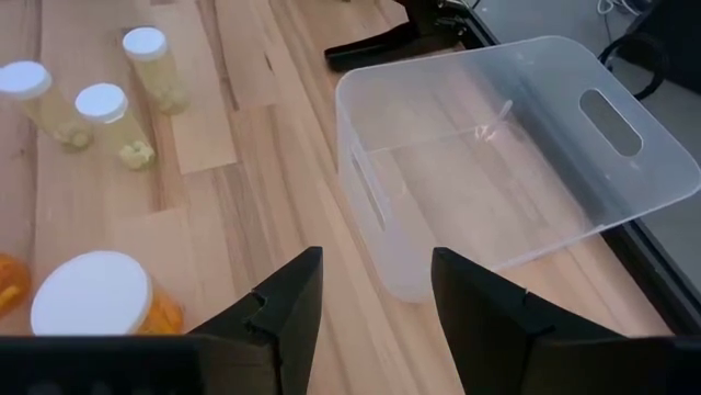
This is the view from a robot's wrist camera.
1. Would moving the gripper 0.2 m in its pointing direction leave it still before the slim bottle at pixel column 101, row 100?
no
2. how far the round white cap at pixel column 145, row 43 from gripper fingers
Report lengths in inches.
Around 9.1 in, I'd say.
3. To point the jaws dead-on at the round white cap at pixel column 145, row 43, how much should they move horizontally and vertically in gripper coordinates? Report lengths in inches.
It's 5.9 in to the left and 2.8 in up in the gripper's frame.
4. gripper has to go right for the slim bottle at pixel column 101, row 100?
no
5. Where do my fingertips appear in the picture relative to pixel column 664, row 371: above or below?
In the picture, the fingertips are above pixel column 664, row 371.
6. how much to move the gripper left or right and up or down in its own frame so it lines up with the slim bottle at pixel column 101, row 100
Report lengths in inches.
To center the slim bottle at pixel column 101, row 100 on the tool axis, the gripper moves 6.3 in to the left and 1.5 in up.
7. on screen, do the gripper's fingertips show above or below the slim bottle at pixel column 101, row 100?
The gripper's fingertips appear below the slim bottle at pixel column 101, row 100 in the camera image.
